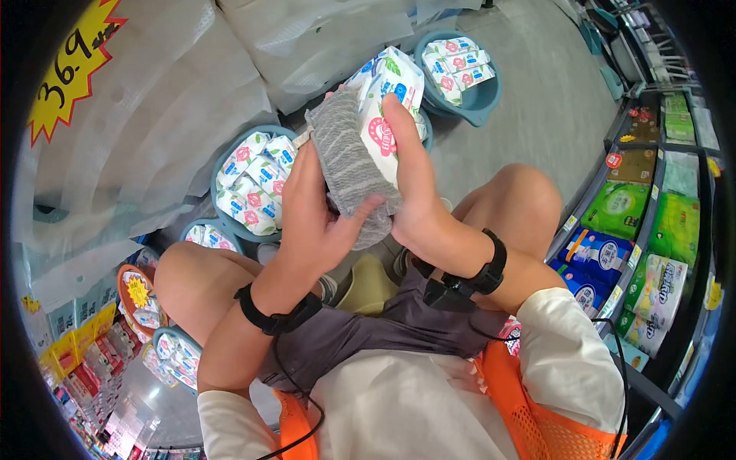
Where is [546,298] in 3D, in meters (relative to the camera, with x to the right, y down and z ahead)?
(0.209, 0.083, 0.215)

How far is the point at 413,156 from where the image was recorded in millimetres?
179

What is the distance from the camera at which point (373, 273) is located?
2.131 feet

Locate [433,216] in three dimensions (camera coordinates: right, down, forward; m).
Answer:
(0.053, -0.011, 0.196)

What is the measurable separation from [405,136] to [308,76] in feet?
1.03

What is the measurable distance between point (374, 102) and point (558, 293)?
0.30 metres

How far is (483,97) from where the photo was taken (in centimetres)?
58.1

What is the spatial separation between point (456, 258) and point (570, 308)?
16.8 cm

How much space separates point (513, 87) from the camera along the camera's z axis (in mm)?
720

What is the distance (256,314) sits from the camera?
229mm

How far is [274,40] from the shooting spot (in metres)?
0.21

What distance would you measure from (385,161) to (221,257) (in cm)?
28.5

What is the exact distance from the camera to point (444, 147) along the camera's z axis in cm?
73.2

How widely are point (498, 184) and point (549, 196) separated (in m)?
0.09

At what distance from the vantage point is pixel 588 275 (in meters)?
0.55

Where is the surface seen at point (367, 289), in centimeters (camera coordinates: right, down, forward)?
(-1.1, 15.9, 60.4)

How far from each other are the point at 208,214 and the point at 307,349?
1.891 feet

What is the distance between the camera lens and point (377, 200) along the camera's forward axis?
176mm
